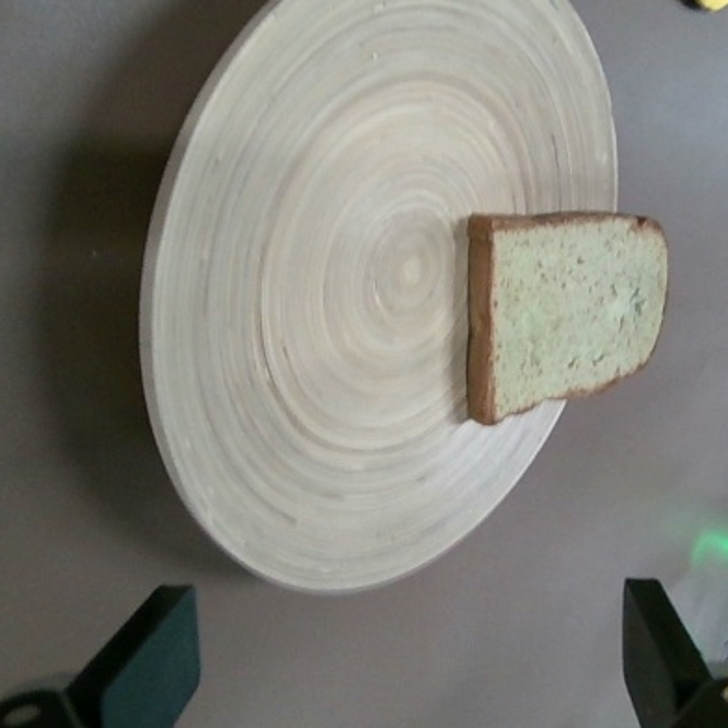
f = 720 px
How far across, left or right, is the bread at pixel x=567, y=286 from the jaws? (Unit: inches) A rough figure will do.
Right by 3 inches

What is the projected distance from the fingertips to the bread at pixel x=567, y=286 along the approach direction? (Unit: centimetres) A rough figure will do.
About 25 centimetres

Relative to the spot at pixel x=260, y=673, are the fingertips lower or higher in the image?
Higher

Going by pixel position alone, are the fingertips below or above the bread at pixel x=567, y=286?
Below

